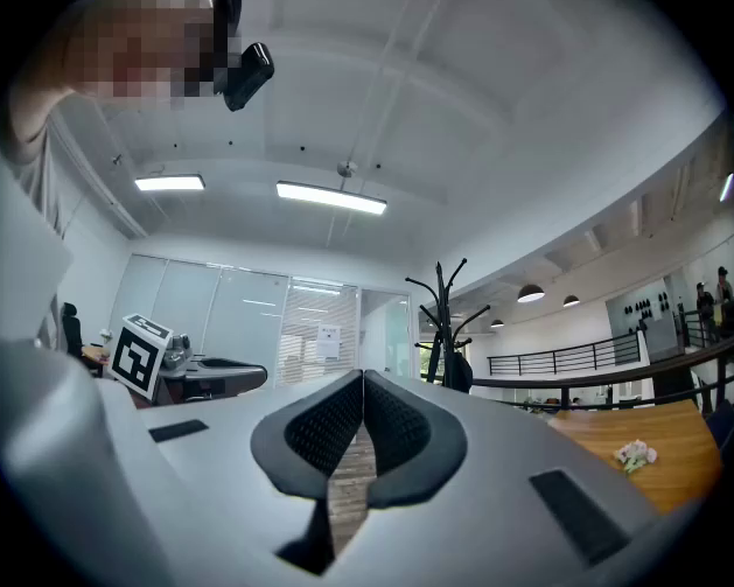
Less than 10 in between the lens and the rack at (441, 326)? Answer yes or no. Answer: No
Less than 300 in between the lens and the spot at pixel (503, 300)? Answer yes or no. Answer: Yes
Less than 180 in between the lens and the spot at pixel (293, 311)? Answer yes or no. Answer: Yes
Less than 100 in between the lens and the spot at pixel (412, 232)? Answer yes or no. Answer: No
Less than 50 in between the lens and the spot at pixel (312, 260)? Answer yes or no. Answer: No
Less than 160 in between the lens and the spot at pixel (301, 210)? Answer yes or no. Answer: Yes
